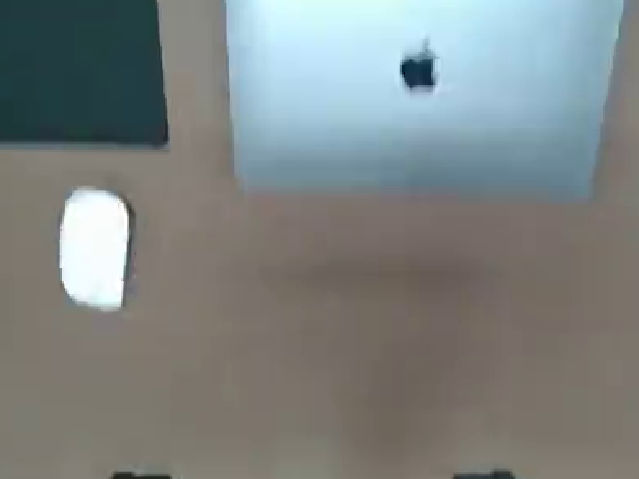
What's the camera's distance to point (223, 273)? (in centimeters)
59.9 cm.
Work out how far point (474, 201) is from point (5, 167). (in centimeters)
41.7 cm.
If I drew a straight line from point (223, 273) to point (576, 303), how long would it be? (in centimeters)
33.1 cm.
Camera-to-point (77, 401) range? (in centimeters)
66.7 cm.
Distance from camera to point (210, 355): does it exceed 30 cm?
Yes.
